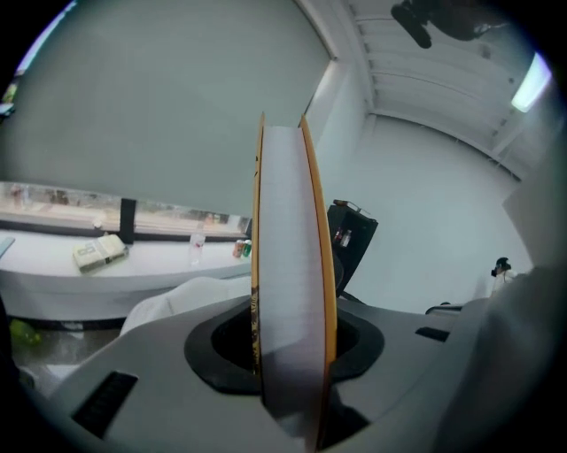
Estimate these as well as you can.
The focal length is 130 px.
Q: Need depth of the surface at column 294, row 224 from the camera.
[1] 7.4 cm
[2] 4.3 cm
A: 1
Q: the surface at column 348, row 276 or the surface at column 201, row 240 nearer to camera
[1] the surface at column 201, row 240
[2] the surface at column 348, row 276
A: 1
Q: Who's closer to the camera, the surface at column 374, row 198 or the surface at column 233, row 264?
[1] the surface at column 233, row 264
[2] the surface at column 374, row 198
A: 1
